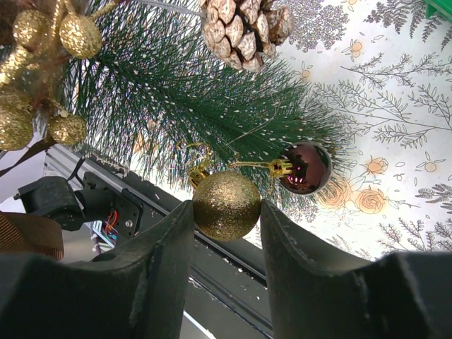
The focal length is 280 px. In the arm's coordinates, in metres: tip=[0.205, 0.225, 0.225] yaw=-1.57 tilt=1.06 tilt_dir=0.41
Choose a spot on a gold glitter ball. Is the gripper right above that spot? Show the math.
Gold glitter ball: at (226, 205)
Going straight down, the gripper lands at: (225, 208)
Gap right in the image ≈ 0.005 m
Gap up in the image ≈ 0.003 m
Image right, in the arm's axes = (cos(yaw), sin(yaw)) = (cos(-1.57), sin(-1.57)) = (0.001, -1.000)
Image up, in the arm's axes = (-sin(yaw), cos(yaw)) = (1.000, 0.001)
Move = gap right × image right + gap up × image up = 0.005 × (0.001, -1.000) + 0.003 × (1.000, 0.001) = (0.003, -0.005) m
New position = tip + move = (0.205, 0.225) + (0.003, -0.005) = (0.208, 0.220) m
Distance to move = √(0.003² + (-0.005)²) = 0.006 m
Lined up (within 0.02 m)? 0.006 < 0.02, so yes
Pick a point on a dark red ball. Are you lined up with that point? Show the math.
Dark red ball: at (305, 168)
Going straight down, the gripper lands at: (225, 208)
Gap right in the image ≈ 0.029 m
Gap up in the image ≈ 0.023 m
Image right, in the arm's axes = (cos(yaw), sin(yaw)) = (cos(-1.57), sin(-1.57)) = (0.001, -1.000)
Image up, in the arm's axes = (-sin(yaw), cos(yaw)) = (1.000, 0.001)
Move = gap right × image right + gap up × image up = 0.029 × (0.001, -1.000) + 0.023 × (1.000, 0.001) = (0.023, -0.029) m
New position = tip + move = (0.205, 0.225) + (0.023, -0.029) = (0.228, 0.196) m
Distance to move = √(0.023² + (-0.029)²) = 0.037 m
Lined up (within 0.02 m)? 0.037 ≥ 0.02, so no
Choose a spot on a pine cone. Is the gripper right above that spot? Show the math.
Pine cone: at (240, 28)
Going straight down, the gripper lands at: (225, 208)
Gap right in the image ≈ 0.031 m
Gap up in the image ≈ 0.075 m
Image right, in the arm's axes = (cos(yaw), sin(yaw)) = (cos(-1.57), sin(-1.57)) = (0.001, -1.000)
Image up, in the arm's axes = (-sin(yaw), cos(yaw)) = (1.000, 0.001)
Move = gap right × image right + gap up × image up = 0.031 × (0.001, -1.000) + 0.075 × (1.000, 0.001) = (0.075, -0.031) m
New position = tip + move = (0.205, 0.225) + (0.075, -0.031) = (0.280, 0.194) m
Distance to move = √(0.075² + (-0.031)²) = 0.081 m
Lined up (within 0.02 m)? 0.081 ≥ 0.02, so no
